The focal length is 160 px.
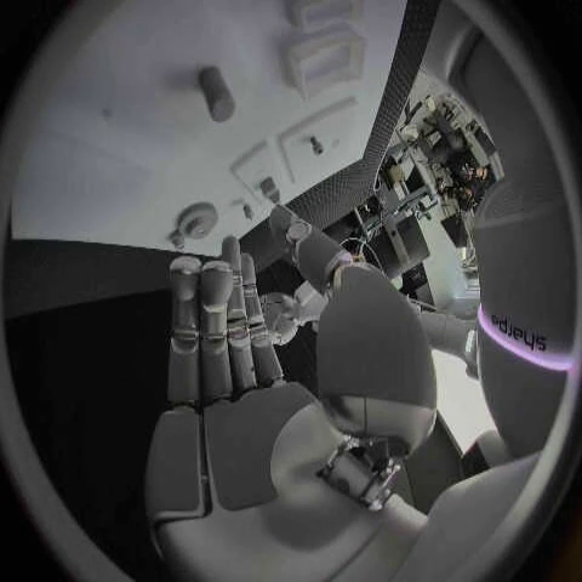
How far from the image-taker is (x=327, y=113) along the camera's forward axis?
0.151 m

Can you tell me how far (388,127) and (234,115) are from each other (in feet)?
0.958

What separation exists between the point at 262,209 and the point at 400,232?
1.223 meters

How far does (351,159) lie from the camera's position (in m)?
0.277

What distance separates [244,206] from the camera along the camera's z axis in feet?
0.767

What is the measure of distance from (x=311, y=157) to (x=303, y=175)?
41mm

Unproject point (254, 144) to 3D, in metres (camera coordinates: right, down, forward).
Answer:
(-0.039, -0.133, 0.157)

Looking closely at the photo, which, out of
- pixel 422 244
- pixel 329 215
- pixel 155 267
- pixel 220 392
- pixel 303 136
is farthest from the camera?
pixel 422 244

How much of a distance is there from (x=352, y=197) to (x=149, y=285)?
2.001ft

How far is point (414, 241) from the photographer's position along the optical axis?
3.297ft

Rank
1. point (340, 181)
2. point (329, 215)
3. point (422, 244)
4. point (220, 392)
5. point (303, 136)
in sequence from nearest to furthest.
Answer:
point (220, 392)
point (303, 136)
point (340, 181)
point (329, 215)
point (422, 244)

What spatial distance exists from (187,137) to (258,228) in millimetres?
263

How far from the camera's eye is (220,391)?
79 millimetres

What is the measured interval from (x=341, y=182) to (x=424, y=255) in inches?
42.93

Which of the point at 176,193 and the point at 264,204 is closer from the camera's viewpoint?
the point at 176,193

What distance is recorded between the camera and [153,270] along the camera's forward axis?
0.814ft

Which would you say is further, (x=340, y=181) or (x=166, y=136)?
(x=340, y=181)

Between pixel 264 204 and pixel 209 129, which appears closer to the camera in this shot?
pixel 209 129

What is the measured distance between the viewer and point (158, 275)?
0.272 meters

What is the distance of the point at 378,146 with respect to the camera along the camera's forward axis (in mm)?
270

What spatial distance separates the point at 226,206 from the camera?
9.09 inches

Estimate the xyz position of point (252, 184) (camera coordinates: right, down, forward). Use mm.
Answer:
(-52, -123, 218)

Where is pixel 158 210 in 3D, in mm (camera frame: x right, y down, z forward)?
(-157, -76, 151)
